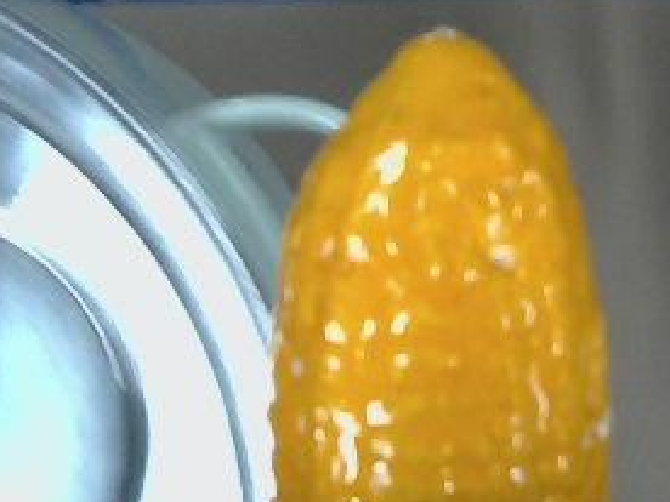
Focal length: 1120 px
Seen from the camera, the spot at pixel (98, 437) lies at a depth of 31.4 cm.
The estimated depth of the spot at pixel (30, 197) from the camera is 29.6 cm.
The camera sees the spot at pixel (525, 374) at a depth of 12.3 cm.
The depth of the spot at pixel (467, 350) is 12.1 cm.
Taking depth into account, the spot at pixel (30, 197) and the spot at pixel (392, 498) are 19.8 cm apart.
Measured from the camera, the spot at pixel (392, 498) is 12.2 cm away.
